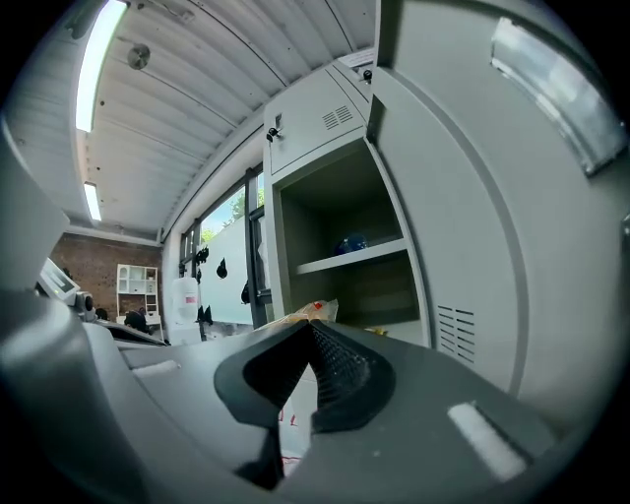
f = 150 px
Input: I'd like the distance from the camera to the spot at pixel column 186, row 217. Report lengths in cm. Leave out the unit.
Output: 228.6
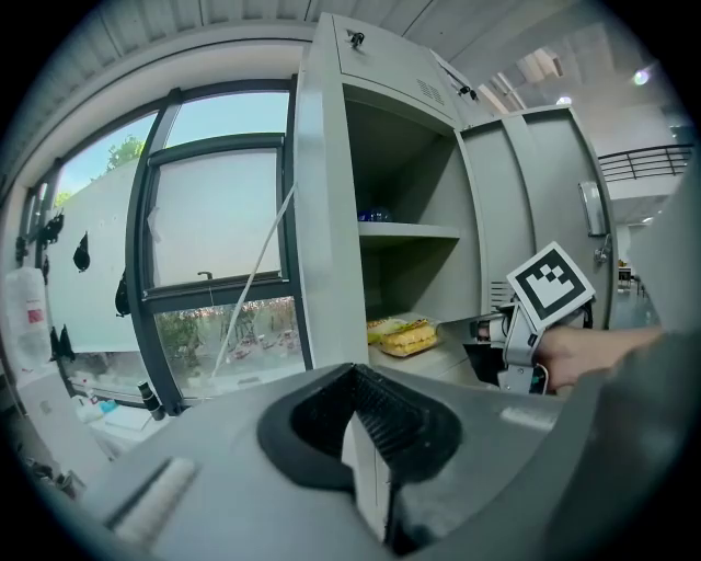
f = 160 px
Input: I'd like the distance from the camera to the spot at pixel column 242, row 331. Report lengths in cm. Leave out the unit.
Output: 99.0
